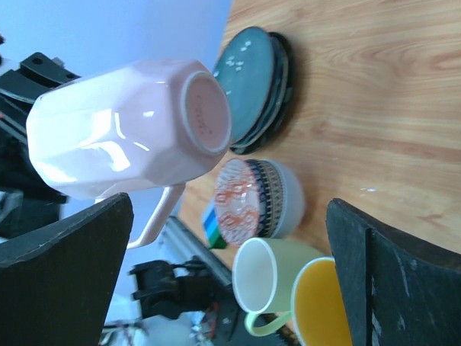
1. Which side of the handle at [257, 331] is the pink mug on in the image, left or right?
Left
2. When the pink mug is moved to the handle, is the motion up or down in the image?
Down
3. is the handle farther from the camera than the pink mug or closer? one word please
Farther
